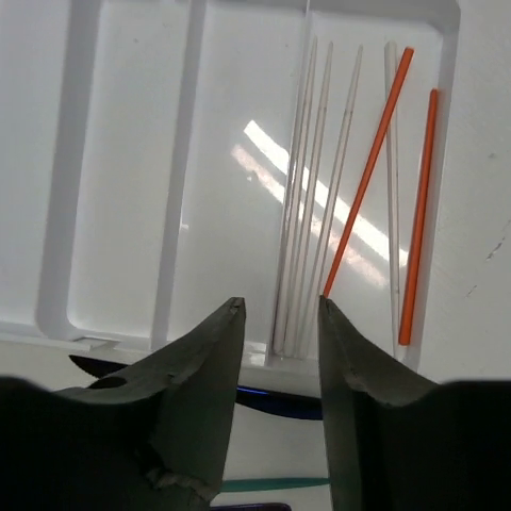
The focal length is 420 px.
To be level with the white tray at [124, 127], the gripper must still advance 195 mm.
The arm's lateral step to align the jaws with the white tray is 127 mm left.
Horizontally, the thin white chopstick at [320, 256] is offset from the gripper to the right.
